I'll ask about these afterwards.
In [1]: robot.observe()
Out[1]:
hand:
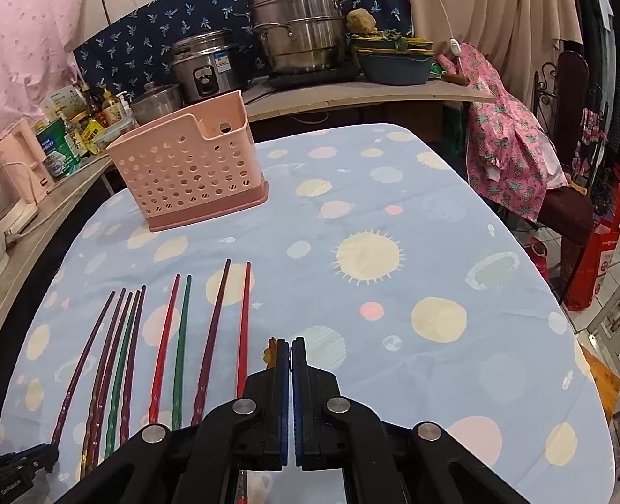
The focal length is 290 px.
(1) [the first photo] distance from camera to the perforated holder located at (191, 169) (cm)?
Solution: 33.3 centimetres
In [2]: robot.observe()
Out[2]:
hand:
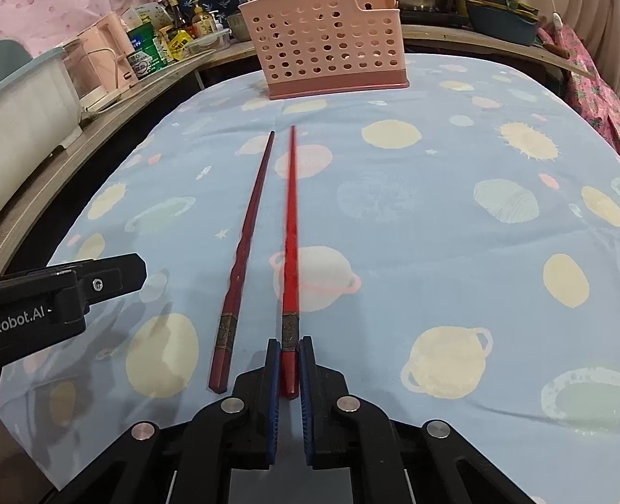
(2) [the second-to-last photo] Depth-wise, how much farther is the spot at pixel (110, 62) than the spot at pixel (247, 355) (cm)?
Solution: 62.8 centimetres
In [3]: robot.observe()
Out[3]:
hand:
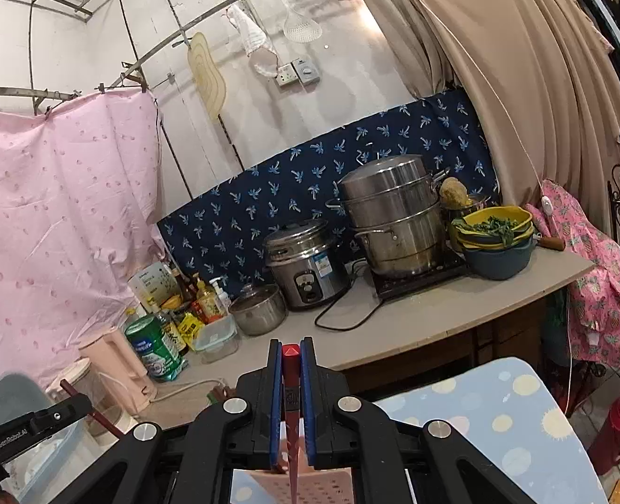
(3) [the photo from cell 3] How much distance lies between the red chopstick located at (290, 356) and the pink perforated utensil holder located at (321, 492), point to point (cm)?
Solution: 30.1 centimetres
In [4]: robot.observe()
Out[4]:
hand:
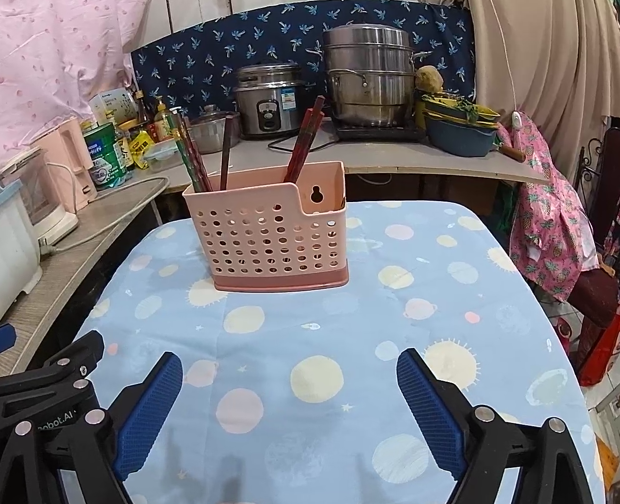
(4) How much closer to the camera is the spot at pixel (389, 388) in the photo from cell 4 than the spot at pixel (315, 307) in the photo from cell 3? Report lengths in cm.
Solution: 70.6 centimetres
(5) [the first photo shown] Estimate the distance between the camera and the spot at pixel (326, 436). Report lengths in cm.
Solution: 6.6 centimetres
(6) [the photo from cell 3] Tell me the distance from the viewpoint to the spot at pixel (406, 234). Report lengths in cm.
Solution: 74.8 centimetres
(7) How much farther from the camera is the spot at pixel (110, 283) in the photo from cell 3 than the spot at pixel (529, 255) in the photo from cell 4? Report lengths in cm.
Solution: 13.0 centimetres
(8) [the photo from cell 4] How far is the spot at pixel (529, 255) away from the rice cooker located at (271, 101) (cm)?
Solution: 96.7 centimetres
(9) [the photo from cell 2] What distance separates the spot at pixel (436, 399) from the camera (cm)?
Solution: 10.0 centimetres
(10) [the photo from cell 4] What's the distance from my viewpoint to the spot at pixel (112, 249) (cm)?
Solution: 52.8 centimetres
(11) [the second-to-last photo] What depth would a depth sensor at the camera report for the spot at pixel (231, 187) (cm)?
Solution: 113.7 centimetres
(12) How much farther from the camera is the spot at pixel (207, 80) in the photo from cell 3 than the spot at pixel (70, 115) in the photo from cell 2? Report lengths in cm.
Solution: 58.0 centimetres
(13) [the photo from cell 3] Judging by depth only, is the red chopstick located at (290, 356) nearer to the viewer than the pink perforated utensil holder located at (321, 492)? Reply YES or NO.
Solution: YES
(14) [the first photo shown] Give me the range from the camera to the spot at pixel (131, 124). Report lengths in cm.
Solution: 72.8 centimetres
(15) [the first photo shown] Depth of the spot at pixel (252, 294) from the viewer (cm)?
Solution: 26.7 centimetres
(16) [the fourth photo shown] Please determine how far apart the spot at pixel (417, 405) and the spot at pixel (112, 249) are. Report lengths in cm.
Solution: 64.9 centimetres
